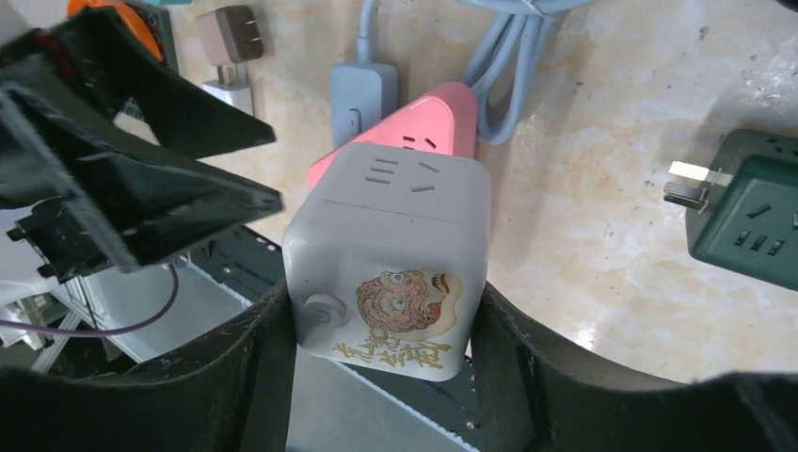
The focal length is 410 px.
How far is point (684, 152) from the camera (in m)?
0.230
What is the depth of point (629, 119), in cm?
23.6
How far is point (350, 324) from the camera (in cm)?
12.0
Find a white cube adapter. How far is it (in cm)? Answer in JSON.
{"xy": [386, 240], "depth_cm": 10.5}
